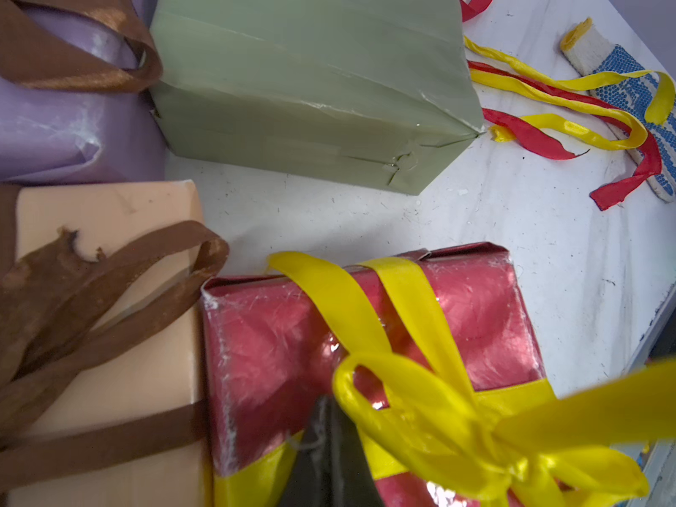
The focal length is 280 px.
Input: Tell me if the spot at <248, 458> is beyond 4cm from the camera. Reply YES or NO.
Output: YES
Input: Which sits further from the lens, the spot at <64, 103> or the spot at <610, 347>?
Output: spot at <610, 347>
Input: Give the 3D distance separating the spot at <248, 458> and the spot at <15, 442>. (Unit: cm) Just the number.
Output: 6.5
